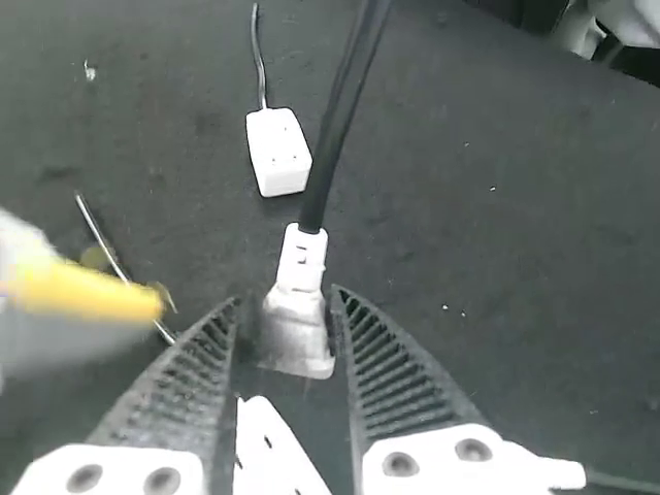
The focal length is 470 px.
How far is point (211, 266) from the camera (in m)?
0.226
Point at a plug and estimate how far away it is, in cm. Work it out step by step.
Position in the image: (292, 339)
Edge pixels: (292, 374), (312, 234)
Apparent size = √((312 - 292)² + (374 - 234)²) = 141 px
Real size ≈ 3.9 cm
Distance from the camera = focal length · real size / apparent size = 470 · 3.9 / 141 = 13.0 cm
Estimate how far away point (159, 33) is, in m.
0.326
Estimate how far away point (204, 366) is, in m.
0.099
